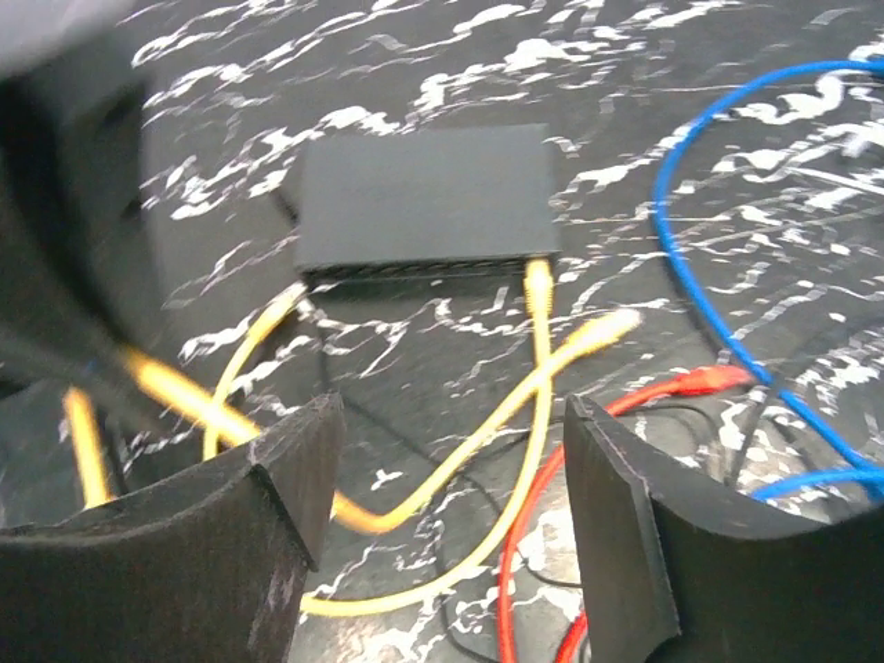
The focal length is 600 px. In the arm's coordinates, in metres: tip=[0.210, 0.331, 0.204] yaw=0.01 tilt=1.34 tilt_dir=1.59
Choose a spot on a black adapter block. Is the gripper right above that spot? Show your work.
Black adapter block: at (426, 203)
Spot straight below the gripper: (485, 529)
Offset right in the image: about -0.032 m
Offset up in the image: about 0.189 m
Image right, in the arm's axes = (cos(yaw), sin(yaw)) = (cos(0.01), sin(0.01)) = (1.000, 0.010)
Image up, in the arm's axes = (-sin(yaw), cos(yaw)) = (-0.010, 1.000)
Move = offset right * image right + offset up * image up = -0.032 * (1.000, 0.010) + 0.189 * (-0.010, 1.000) = (-0.034, 0.189) m
Target = tip + move = (0.210, 0.331) + (-0.034, 0.189) = (0.176, 0.520) m
Distance to move = sqrt((-0.034)^2 + 0.189^2) = 0.192 m
Lined up (within 0.02 m)? 0.192 >= 0.02, so no
